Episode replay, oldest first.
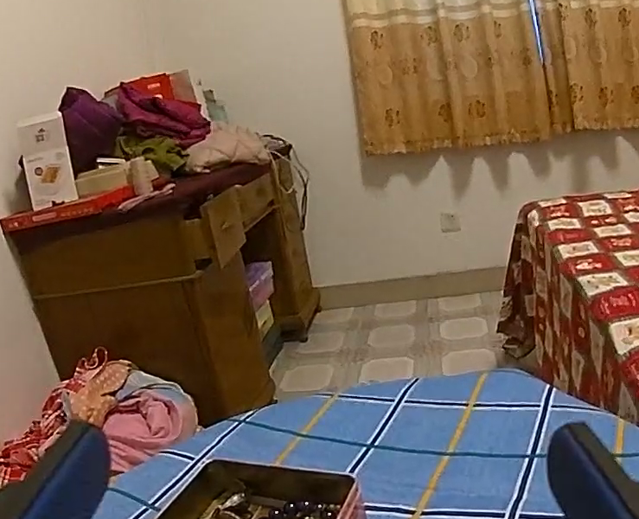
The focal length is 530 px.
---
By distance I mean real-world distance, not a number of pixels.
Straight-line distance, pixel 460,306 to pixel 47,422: 1.71 meters.
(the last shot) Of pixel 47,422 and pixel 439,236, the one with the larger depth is pixel 439,236.
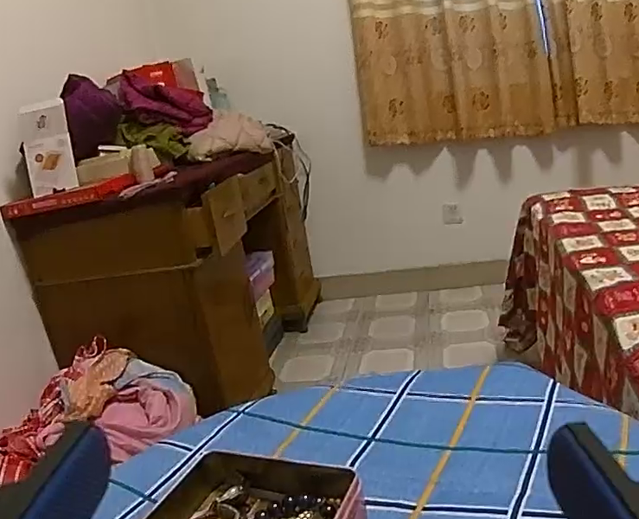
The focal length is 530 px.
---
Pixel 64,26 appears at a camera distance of 1.62 meters.
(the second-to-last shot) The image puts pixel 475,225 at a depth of 2.32 meters.
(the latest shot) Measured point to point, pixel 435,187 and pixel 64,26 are 1.67 meters apart.
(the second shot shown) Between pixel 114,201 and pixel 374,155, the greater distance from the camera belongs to pixel 374,155.
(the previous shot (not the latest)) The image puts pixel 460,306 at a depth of 2.27 meters.
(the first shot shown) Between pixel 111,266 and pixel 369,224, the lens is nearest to pixel 111,266.
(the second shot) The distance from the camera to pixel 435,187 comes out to 2.30 meters.
